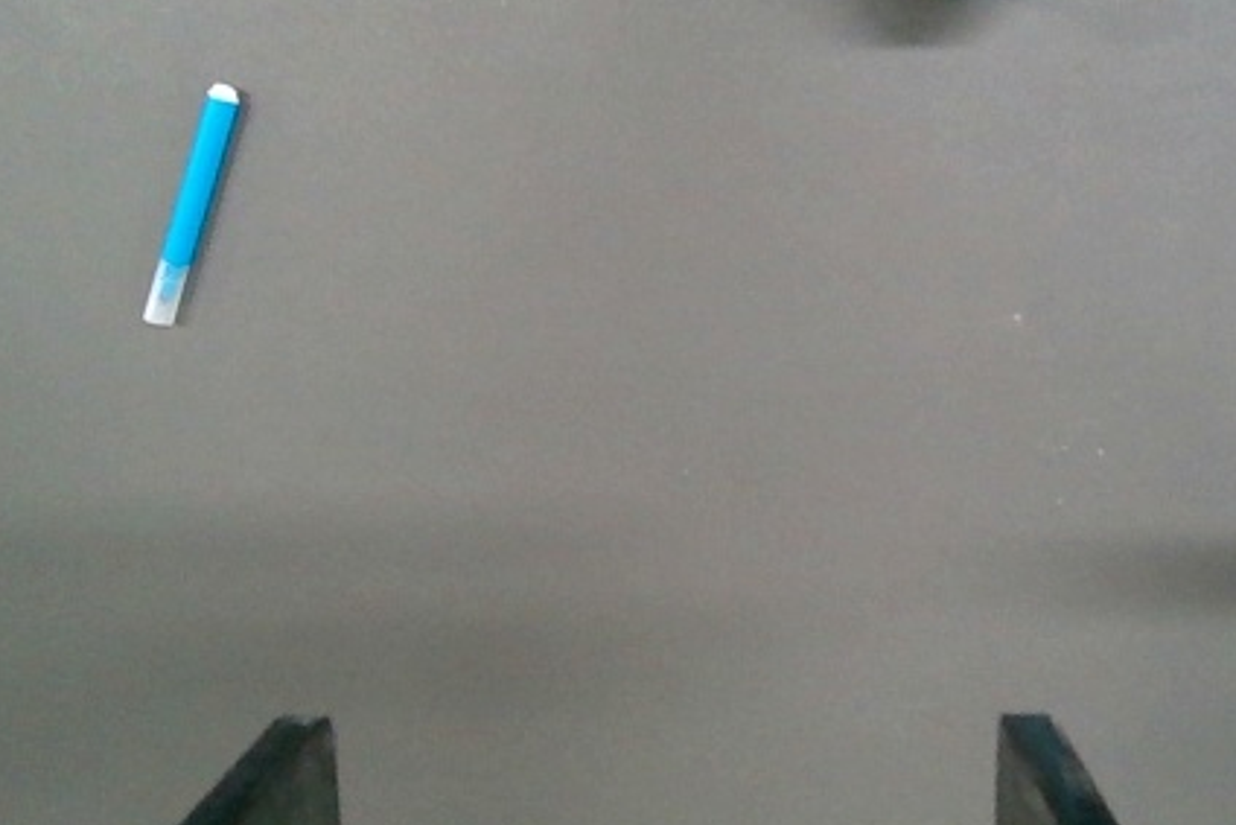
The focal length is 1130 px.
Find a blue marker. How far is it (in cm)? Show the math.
Pixel: (223, 103)
Opposite edges: (157, 325), (228, 85)
Span in pixels = sqrt((228 - 157)^2 + (325 - 85)^2) = 250 px
Physical span: about 13.6 cm
Distance = focal length * physical span / span in pixels = 1130 * 13.6 / 250 = 61.5 cm
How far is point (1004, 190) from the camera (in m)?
0.578
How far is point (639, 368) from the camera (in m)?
0.604
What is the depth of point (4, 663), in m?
0.653
